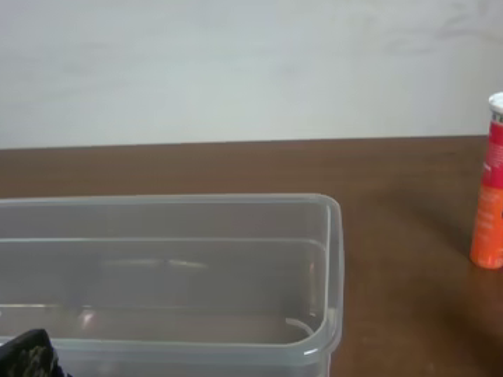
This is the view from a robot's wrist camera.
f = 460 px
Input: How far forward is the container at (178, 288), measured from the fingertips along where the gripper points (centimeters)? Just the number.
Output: 20.7
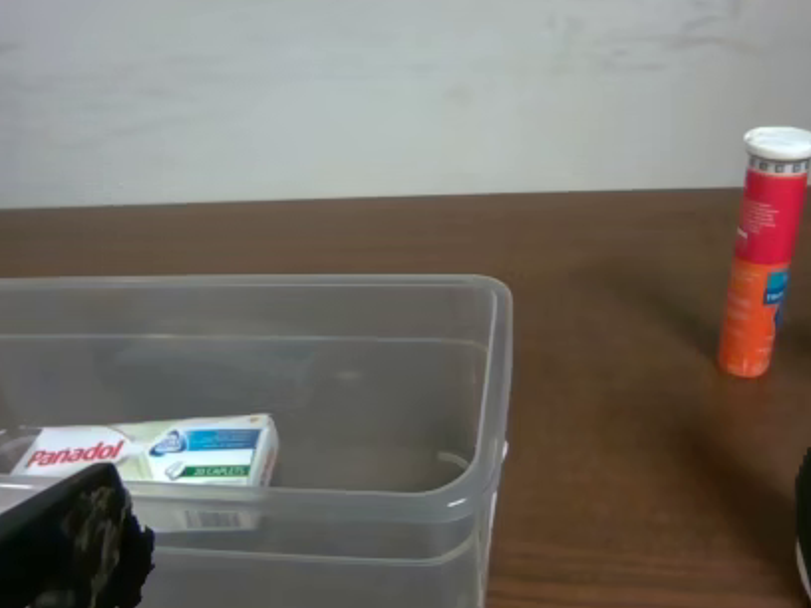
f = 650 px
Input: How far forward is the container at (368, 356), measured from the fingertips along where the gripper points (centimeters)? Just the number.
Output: 20.0
